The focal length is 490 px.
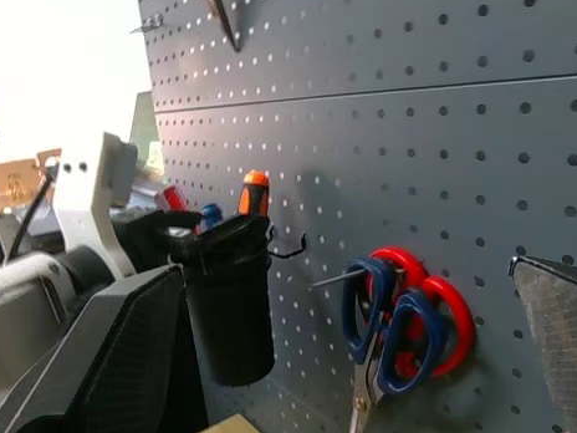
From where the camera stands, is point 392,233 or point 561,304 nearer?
point 561,304

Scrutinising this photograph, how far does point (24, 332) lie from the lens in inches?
9.59

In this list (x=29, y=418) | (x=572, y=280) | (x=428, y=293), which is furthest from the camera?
(x=428, y=293)

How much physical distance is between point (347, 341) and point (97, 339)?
0.991 feet

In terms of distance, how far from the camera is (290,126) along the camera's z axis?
39.5 centimetres

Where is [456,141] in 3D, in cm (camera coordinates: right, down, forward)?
(9.1, -4.1, 26.5)

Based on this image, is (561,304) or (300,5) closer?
(561,304)

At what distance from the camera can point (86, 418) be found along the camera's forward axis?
2.50 inches

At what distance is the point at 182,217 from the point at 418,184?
157 millimetres

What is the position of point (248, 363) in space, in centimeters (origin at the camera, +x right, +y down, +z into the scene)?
(-3.2, 11.7, 38.6)

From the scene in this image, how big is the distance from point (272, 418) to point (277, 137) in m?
0.326

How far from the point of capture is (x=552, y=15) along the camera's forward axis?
0.211 metres

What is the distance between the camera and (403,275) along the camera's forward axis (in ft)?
1.003

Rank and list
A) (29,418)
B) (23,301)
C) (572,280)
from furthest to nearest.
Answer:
(23,301)
(572,280)
(29,418)

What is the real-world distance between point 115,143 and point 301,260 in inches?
7.87

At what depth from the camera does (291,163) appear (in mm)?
403

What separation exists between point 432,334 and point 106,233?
0.194 meters

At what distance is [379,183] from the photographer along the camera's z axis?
1.054 ft

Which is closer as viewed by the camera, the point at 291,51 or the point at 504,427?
the point at 504,427

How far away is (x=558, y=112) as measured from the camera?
0.714ft

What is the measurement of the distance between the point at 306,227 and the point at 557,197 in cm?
21.2

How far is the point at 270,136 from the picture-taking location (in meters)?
0.422

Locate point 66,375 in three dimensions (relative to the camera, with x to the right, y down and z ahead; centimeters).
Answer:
(-3.0, 2.2, 6.7)
